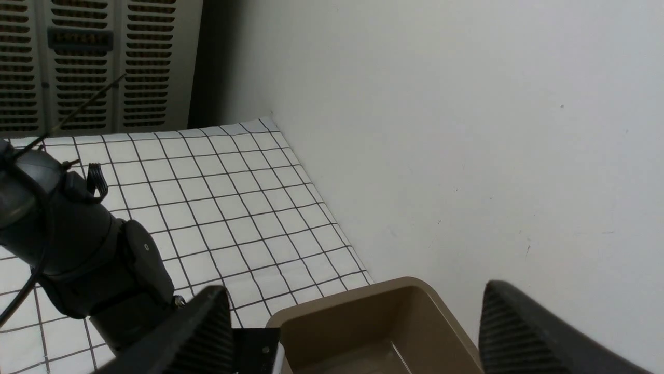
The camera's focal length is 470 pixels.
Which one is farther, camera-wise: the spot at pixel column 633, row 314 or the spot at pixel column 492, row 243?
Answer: the spot at pixel column 492, row 243
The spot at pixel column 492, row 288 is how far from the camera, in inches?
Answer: 4.4 inches
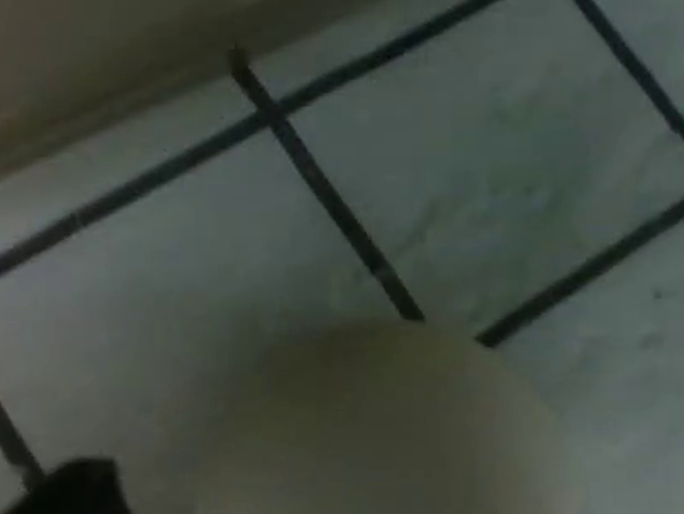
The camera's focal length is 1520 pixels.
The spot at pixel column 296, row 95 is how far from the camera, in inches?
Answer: 8.4 inches
